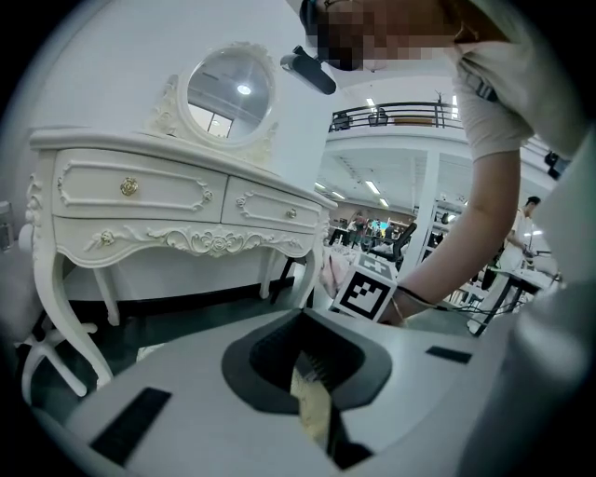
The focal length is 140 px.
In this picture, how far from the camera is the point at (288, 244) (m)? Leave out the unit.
0.504
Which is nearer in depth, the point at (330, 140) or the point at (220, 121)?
point at (220, 121)
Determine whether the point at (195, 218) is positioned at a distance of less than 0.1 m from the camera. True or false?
False.
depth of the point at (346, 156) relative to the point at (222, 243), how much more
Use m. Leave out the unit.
2.836
